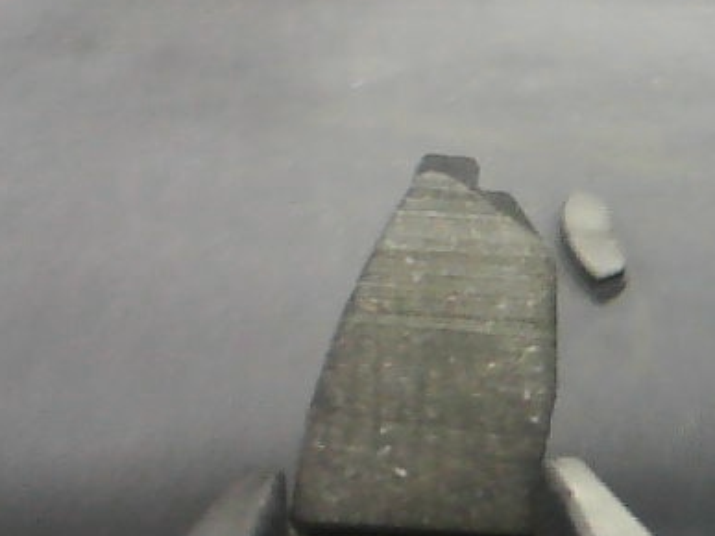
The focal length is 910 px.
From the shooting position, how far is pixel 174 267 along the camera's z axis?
1.914ft

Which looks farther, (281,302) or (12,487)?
(281,302)

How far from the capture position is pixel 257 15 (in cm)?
94.6

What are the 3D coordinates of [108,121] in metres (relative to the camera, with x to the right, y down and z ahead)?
(-0.197, -0.116, 0.744)

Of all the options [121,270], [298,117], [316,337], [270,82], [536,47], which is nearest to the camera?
[316,337]

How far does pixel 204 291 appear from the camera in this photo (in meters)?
0.563

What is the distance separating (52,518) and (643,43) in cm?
72.6

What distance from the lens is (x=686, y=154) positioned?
72.2 cm

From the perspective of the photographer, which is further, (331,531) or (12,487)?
(12,487)

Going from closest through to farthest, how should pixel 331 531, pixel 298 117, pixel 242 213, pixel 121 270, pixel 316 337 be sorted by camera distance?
pixel 331 531 < pixel 316 337 < pixel 121 270 < pixel 242 213 < pixel 298 117

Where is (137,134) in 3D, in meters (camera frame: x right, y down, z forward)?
(-0.171, -0.104, 0.727)

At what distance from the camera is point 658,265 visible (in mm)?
594

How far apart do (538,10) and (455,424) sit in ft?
3.059

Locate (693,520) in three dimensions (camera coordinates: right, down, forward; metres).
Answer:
(0.177, 0.133, 0.468)

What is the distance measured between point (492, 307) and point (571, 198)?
531 millimetres

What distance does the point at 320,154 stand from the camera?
0.709 meters

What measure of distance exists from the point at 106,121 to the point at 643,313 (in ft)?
1.461

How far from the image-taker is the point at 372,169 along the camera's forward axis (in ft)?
2.270

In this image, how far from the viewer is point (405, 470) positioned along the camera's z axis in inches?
4.58

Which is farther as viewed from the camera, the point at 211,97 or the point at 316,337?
the point at 211,97

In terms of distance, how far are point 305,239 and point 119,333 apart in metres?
0.142

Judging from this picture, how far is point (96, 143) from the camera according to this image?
713 millimetres

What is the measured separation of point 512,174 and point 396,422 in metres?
0.586
